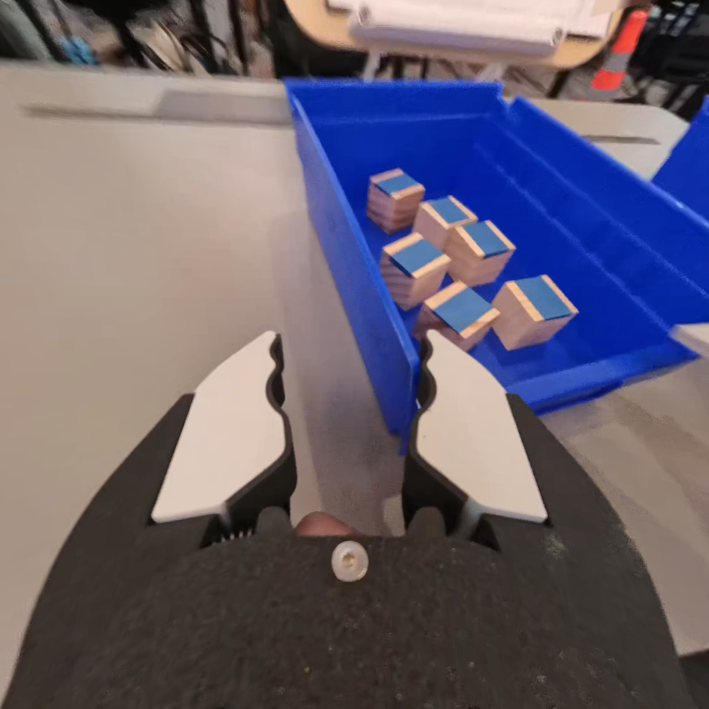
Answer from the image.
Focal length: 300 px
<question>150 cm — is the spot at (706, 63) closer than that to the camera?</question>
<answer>no</answer>
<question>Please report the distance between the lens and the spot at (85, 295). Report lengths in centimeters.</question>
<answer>23.6 cm</answer>
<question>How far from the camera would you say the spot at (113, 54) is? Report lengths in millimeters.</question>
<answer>2086 mm</answer>
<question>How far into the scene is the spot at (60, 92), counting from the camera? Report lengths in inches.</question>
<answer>16.8 in</answer>
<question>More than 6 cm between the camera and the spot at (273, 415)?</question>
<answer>yes</answer>
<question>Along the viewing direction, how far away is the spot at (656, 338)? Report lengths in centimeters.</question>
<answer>20.2 cm</answer>
